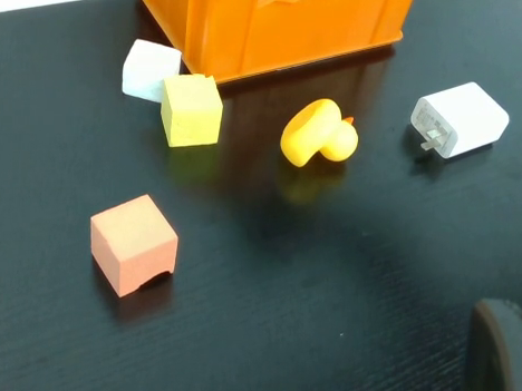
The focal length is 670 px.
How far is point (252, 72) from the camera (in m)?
0.535
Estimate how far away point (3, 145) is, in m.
0.453
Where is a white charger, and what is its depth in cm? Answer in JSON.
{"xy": [458, 119], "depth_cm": 49.8}
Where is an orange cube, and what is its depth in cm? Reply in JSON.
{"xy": [134, 241], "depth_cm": 37.4}
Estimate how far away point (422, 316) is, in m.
0.414
